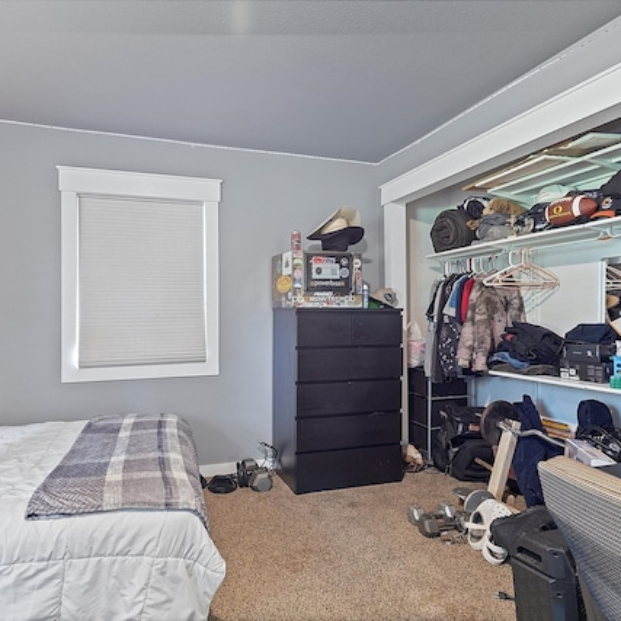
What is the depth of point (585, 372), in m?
2.391
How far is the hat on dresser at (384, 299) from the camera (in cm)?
316.8
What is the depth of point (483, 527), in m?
2.131
